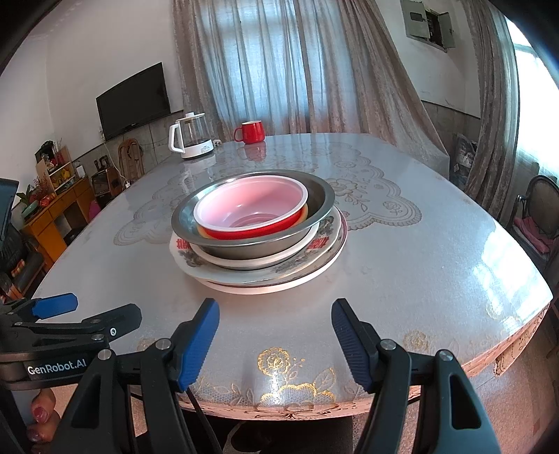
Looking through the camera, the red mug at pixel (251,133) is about 75.3 centimetres away.
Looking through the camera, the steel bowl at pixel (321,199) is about 22.0 centimetres away.
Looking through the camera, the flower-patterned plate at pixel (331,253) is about 19.9 centimetres away.
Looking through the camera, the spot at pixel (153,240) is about 31.9 centimetres away.
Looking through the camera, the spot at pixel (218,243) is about 16.7 centimetres away.
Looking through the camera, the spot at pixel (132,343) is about 17.0 centimetres away.
